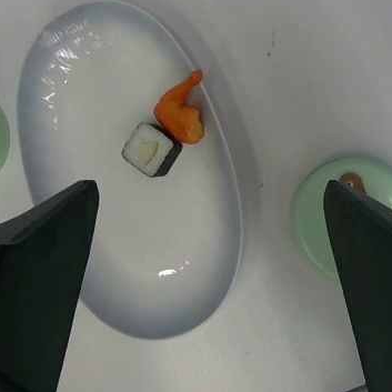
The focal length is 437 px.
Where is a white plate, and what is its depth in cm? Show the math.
Location: (77, 74)
Endpoints: (57, 18), (205, 319)
Size in the image = √((205 − 57)² + (319 − 18)²) = 335 px
True size ≈ 31.0 cm
Distance = focal length × true size / size in the image = 437 × 31.0 / 335 = 40.4 cm
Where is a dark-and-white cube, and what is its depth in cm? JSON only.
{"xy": [151, 149], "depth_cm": 39.1}
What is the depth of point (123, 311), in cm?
39.3
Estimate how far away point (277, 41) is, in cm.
40.2
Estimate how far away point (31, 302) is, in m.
0.10
